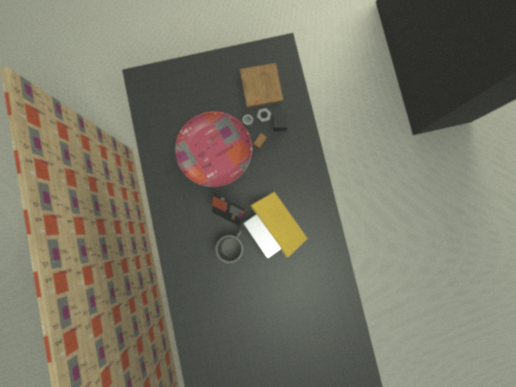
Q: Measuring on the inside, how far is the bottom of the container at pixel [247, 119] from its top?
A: ~3.0 centimeters.
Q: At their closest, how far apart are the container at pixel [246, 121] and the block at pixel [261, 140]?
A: ~4.1 centimeters.
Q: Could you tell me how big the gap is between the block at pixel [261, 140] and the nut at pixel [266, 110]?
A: ~3.9 centimeters.
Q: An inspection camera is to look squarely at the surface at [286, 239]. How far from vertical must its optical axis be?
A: ~51°.
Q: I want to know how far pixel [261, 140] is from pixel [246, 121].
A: ~8.7 centimeters.
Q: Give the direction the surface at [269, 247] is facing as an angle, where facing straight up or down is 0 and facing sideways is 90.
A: ~0°.
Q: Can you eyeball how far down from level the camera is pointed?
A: ~84°.
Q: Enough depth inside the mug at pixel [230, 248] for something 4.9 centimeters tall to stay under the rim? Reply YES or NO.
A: YES.
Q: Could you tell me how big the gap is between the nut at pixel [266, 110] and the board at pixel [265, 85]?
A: ~1.8 centimeters.
